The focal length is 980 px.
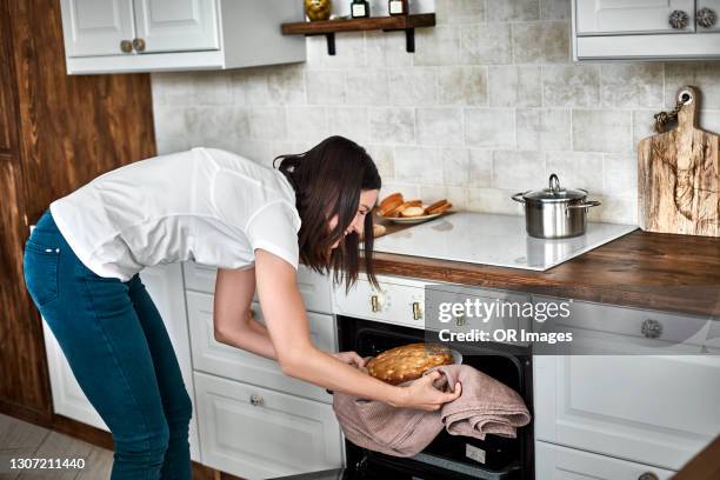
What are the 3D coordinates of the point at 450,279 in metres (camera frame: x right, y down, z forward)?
(0.23, 0.10, 2.51)

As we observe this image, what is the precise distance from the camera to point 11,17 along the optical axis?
3.53 metres

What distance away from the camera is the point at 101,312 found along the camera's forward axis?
7.45ft

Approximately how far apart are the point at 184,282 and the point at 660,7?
172 centimetres

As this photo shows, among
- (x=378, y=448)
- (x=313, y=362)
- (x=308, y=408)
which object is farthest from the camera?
(x=308, y=408)

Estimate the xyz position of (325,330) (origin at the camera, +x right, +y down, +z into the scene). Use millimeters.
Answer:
(-101, 262, 2848)

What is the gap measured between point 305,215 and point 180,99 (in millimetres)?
1963

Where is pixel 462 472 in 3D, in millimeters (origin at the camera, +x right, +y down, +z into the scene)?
(267, 603, 2543)

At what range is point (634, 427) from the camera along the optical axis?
2307mm

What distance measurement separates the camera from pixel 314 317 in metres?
2.87

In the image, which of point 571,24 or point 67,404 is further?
point 67,404

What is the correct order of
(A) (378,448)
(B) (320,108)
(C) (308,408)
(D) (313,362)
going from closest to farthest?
(D) (313,362), (A) (378,448), (C) (308,408), (B) (320,108)

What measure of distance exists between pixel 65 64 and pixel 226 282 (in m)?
1.62

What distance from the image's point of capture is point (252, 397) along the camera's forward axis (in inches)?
123

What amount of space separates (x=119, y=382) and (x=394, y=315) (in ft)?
2.48

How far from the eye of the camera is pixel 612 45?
247 centimetres

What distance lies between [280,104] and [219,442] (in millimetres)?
1238

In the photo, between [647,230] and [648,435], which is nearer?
[648,435]

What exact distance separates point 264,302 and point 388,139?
57.3 inches

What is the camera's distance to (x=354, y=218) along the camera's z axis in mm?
2102

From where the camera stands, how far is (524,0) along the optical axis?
2.94 meters

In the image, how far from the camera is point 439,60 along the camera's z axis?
3.16 m

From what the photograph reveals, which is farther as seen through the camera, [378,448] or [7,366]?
[7,366]
